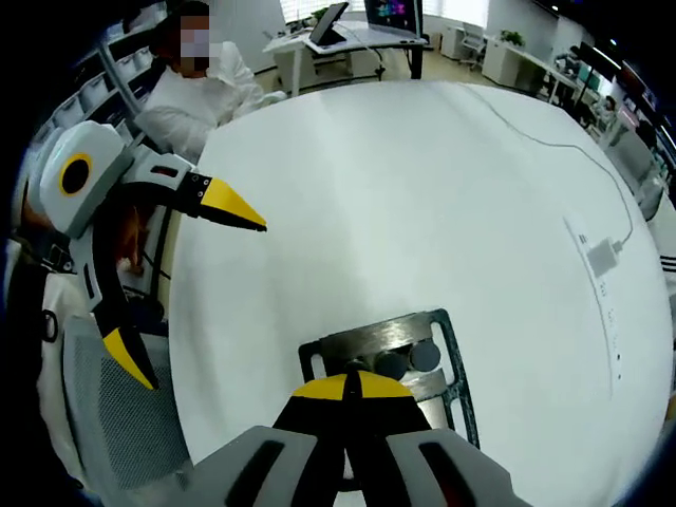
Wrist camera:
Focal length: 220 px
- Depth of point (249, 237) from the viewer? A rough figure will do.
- 10 in
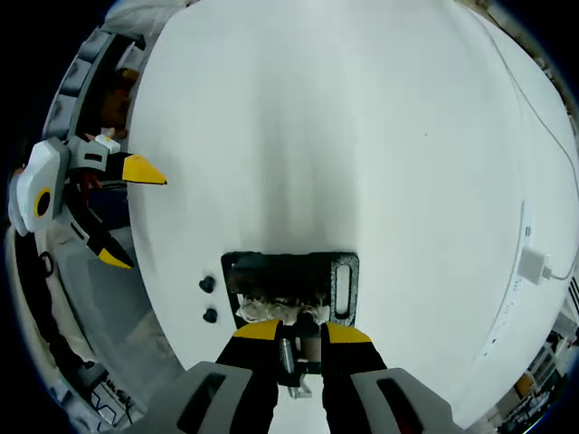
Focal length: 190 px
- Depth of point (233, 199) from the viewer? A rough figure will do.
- 7 in
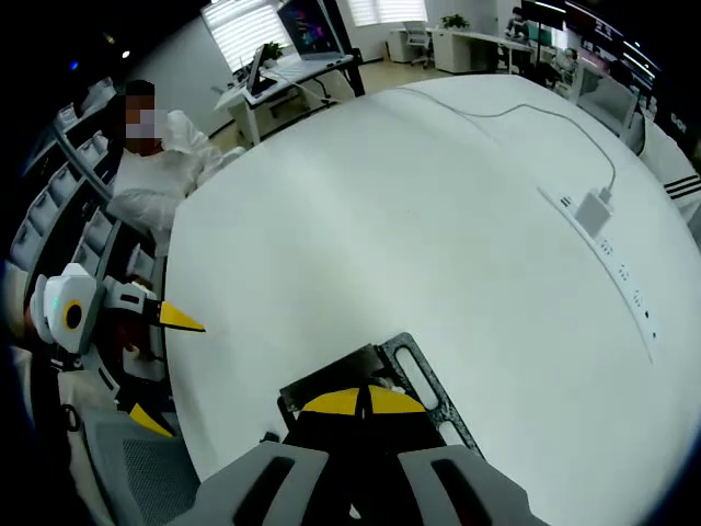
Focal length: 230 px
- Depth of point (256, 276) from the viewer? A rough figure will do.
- 10 in
